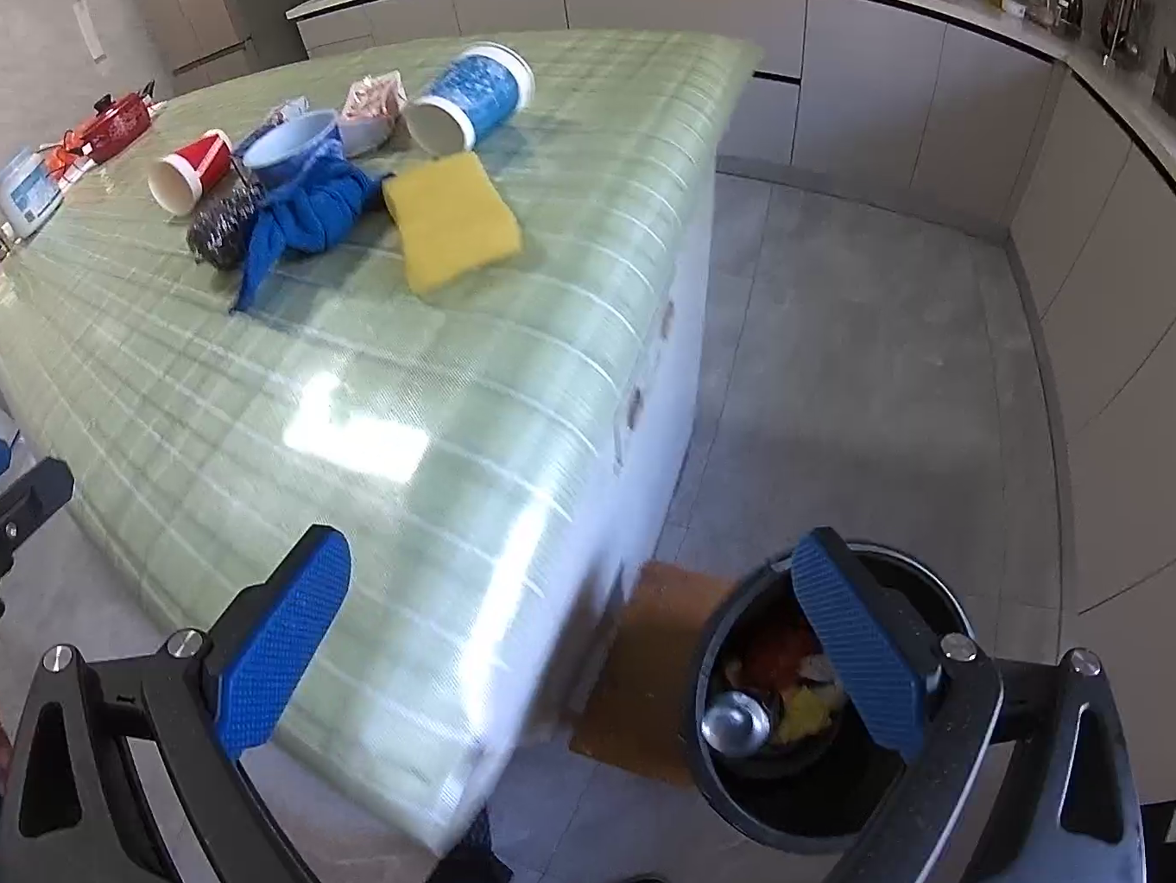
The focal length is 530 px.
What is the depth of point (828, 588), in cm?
9.0
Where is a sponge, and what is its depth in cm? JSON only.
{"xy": [456, 225], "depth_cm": 27.1}
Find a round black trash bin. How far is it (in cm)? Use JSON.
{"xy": [844, 782], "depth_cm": 33.8}
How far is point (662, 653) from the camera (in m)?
0.523
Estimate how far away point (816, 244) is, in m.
1.510
